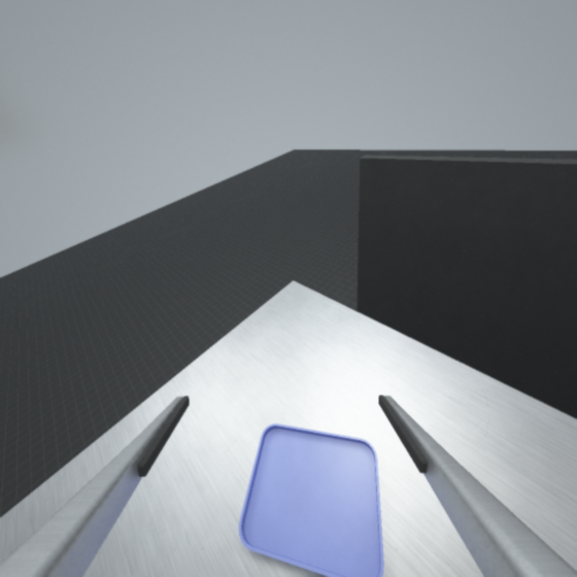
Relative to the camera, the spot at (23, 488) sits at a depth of 110 cm.
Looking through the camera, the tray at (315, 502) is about 23 cm away.
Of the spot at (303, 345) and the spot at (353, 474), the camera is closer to the spot at (353, 474).
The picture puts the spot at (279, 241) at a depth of 240 cm.
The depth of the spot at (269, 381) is 34 cm.
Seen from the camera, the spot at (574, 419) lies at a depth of 24 cm.
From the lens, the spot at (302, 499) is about 23 cm away.
